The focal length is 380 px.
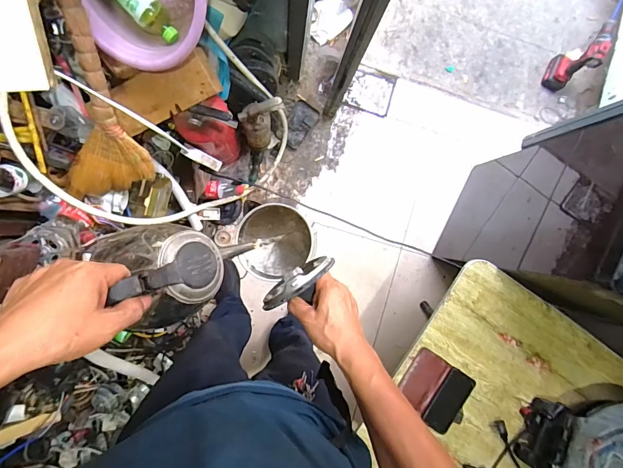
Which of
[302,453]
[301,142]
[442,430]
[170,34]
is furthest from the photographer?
[301,142]

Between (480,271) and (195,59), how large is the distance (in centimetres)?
89.4

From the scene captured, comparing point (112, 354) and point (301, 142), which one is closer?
point (112, 354)

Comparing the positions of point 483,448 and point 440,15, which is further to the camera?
point 440,15

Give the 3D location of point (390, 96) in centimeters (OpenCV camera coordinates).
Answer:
(31.5, -54.5, 150.4)

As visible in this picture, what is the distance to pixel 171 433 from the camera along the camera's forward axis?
37.7 centimetres

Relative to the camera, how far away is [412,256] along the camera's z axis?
1.476 metres

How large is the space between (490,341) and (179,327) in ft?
3.312

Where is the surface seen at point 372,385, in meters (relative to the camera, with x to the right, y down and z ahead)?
(0.075, 0.186, 0.466)

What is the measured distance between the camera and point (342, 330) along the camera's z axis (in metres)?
0.499

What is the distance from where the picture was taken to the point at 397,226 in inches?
58.45

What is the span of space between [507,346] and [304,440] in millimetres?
831

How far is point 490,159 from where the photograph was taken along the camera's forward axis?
1.482 m

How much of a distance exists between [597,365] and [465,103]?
1.037m

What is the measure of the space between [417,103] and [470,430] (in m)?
1.177

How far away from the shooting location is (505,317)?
3.396 feet

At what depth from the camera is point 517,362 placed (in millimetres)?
1026

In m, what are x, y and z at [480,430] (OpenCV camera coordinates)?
(0.457, 0.531, 1.024)

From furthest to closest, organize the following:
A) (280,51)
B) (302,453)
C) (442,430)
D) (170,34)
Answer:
(280,51), (442,430), (170,34), (302,453)

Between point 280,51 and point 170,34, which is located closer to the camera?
point 170,34

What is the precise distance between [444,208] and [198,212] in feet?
3.049

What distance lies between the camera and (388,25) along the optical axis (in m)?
1.491

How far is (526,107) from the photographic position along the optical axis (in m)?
1.597
